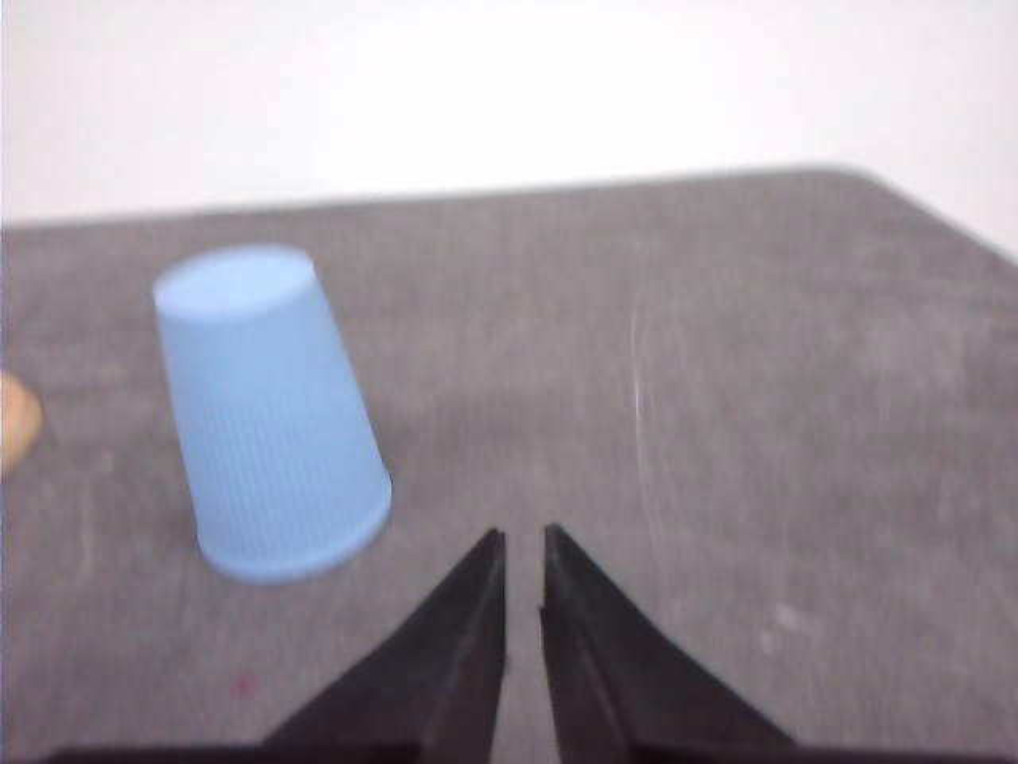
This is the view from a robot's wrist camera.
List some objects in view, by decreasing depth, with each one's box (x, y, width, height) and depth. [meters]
light brown round object: [0, 372, 43, 102], 0.370 m
blue plastic cup: [153, 244, 238, 339], 0.275 m

